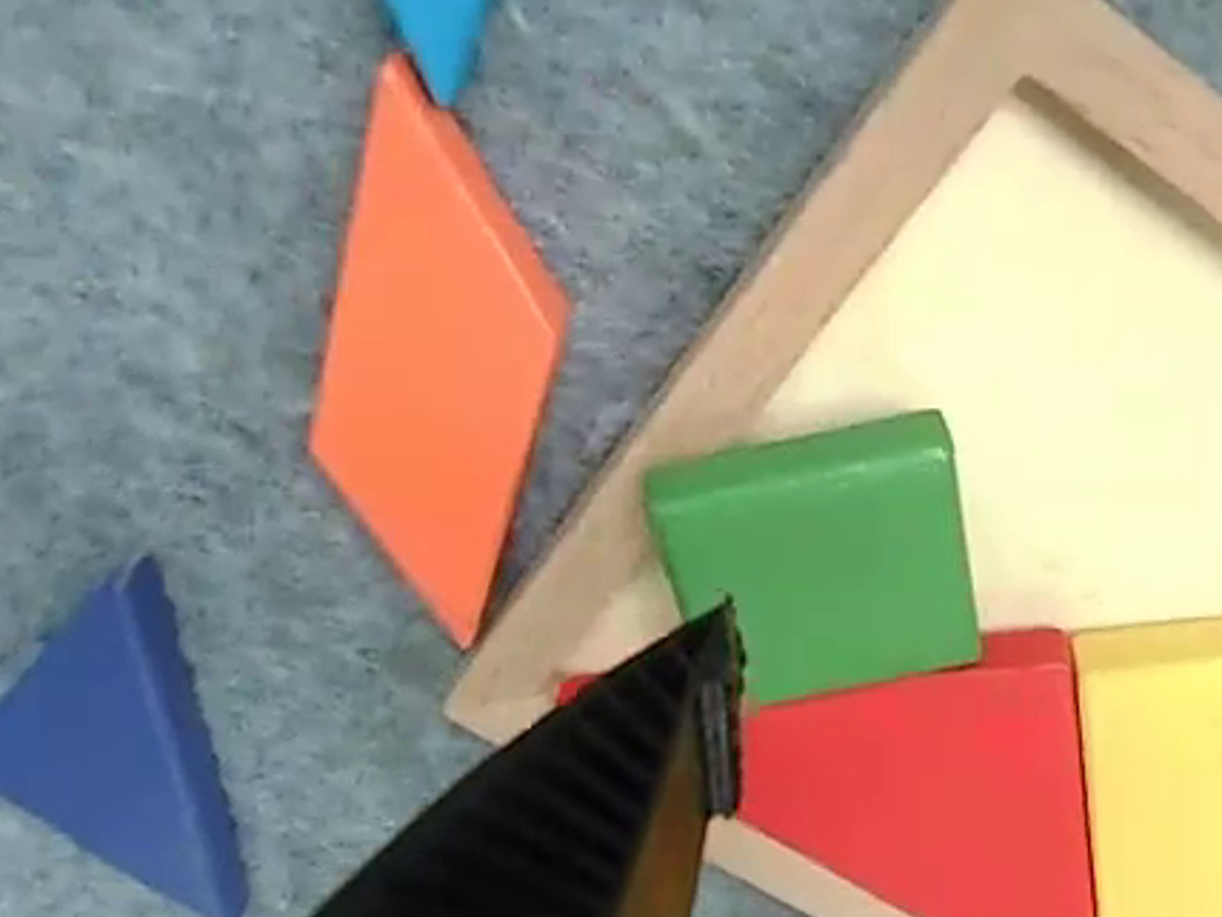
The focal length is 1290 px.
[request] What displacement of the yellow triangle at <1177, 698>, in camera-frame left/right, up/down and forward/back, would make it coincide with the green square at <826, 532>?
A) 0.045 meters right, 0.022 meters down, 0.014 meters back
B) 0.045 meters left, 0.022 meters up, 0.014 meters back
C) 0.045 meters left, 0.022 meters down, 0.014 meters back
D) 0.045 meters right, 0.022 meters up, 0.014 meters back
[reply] B) 0.045 meters left, 0.022 meters up, 0.014 meters back
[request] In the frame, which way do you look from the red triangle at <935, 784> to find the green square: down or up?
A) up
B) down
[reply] A) up
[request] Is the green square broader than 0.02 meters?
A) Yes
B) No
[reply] A) Yes
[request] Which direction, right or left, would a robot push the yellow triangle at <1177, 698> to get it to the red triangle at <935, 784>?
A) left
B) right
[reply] A) left
